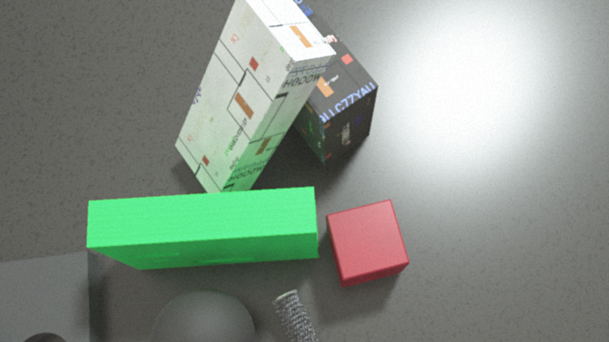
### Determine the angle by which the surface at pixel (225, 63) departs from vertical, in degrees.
35

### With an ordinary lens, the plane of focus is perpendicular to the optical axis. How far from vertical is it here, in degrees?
71

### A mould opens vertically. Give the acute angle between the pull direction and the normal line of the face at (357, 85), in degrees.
0

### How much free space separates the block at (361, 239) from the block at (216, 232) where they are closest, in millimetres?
7

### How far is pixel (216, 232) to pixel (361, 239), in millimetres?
98

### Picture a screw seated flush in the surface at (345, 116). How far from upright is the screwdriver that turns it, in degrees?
90

